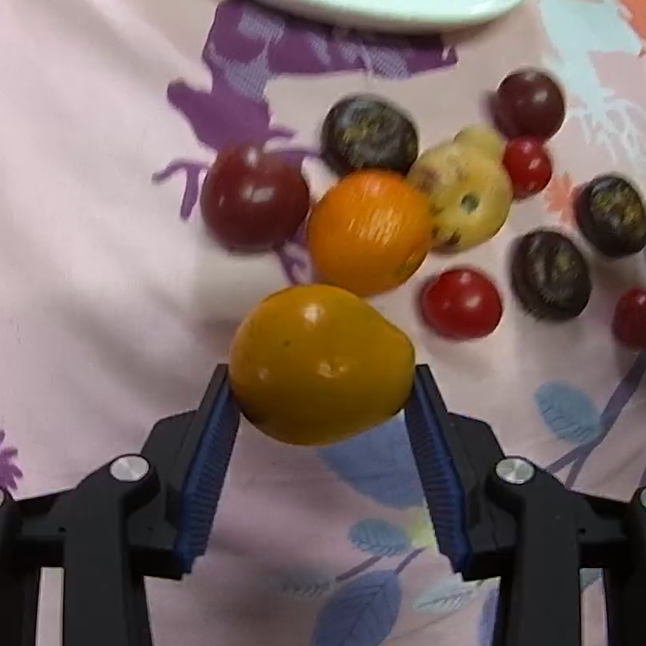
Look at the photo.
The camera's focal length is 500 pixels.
Input: A point one quarter of the way from the dark red tomato seen at 461,303 toward the orange-yellow fruit seen at 318,369 lies on which side of the dark red tomato seen at 461,303, right or left?
Output: left
Input: To approach the orange-yellow fruit seen at 318,369 from the side facing the dark red tomato seen at 461,303, do I come in from the left or right, in the camera view?
Output: right
Input: To stretch a string straight from the camera to one object, which needs the shorter string, the orange-yellow fruit seen at 318,369 or the dark red tomato seen at 461,303?
Output: the orange-yellow fruit
